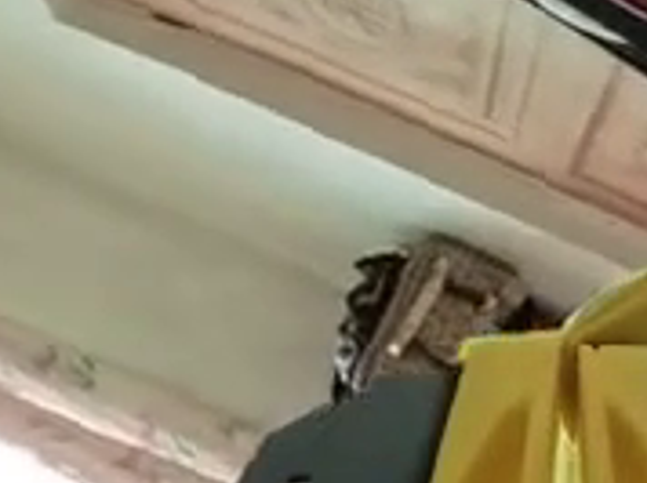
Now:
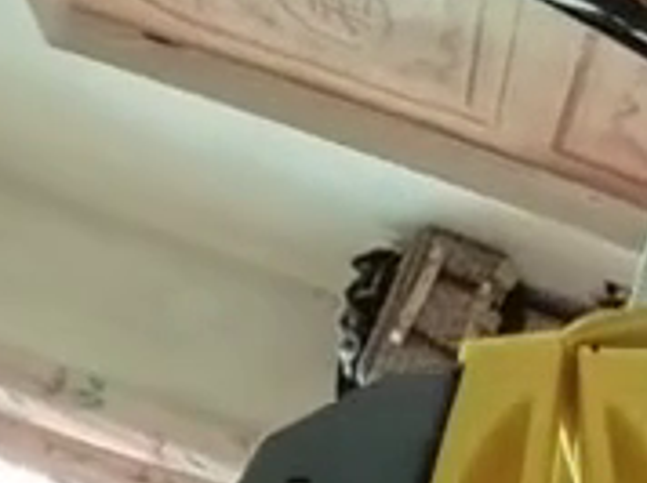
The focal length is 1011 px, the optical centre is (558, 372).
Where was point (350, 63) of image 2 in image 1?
[366, 64]
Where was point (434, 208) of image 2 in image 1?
[444, 217]
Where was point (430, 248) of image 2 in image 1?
[437, 257]
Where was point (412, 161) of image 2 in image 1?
[425, 168]
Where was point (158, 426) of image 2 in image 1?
[149, 411]
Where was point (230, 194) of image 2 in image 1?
[237, 181]
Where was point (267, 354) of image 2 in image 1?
[267, 345]
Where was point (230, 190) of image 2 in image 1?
[237, 177]
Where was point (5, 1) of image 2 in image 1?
out of view
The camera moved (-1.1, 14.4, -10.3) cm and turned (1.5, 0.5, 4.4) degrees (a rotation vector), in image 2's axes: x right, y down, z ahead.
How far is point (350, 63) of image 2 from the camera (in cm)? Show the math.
In image 1: (366, 64)
Lens distortion: too large to triangulate
Estimated depth ≈ 250.5 cm
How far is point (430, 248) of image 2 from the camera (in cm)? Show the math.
In image 1: (437, 257)
Lens distortion: small
With the camera's turn undone = (437, 257) rotated by (-1.5, -0.5, -4.4) degrees = (421, 294)
Disparity in y = 294 - 248 = 46 px
Pixels from centre = 294 - 372 = -78 px
Depth = (focal length * move down - pixels from centre * move ahead) / disparity = (1011 * 14.4 - (-78) * (-10.3)) / 46 = (14558.4 - 803.4) / 46 = 13755 / 46 = 299.0 cm
